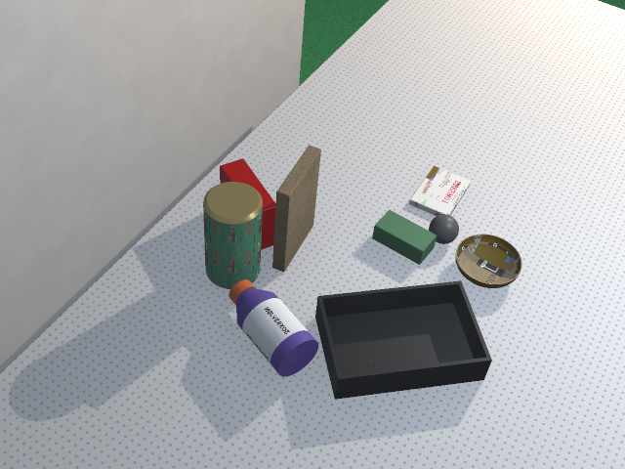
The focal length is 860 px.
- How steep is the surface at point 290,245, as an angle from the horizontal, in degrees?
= 90
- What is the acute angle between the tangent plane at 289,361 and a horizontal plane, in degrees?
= 90
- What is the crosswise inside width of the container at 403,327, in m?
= 0.103
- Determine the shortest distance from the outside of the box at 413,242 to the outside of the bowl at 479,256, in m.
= 0.029
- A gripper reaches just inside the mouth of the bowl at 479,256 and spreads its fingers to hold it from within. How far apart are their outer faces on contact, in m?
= 0.079
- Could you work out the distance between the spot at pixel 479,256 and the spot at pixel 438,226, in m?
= 0.066
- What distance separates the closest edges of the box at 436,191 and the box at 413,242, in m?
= 0.047
